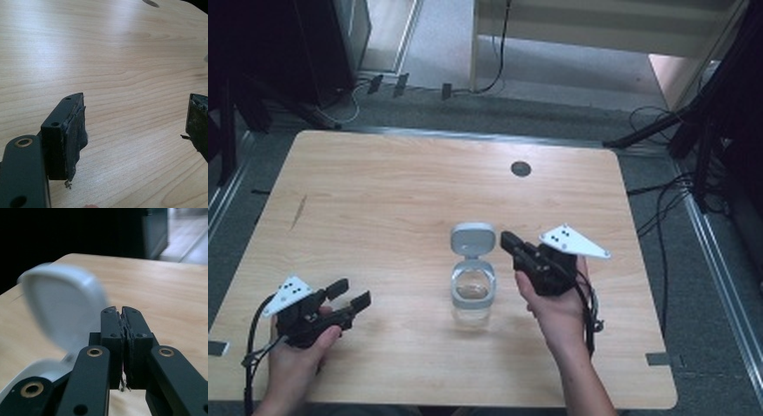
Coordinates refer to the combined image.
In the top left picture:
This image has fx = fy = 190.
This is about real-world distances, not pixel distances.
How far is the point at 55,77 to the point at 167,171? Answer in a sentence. The distance of the point at 55,77 from the point at 167,171 is about 12.4 cm.
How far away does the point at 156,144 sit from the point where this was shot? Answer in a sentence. The point at 156,144 sits 15.2 cm from the camera.
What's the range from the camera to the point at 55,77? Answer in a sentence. The point at 55,77 sits 17.6 cm from the camera.
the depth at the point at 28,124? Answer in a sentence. The distance between the camera and the point at 28,124 comes out to 13.5 cm.
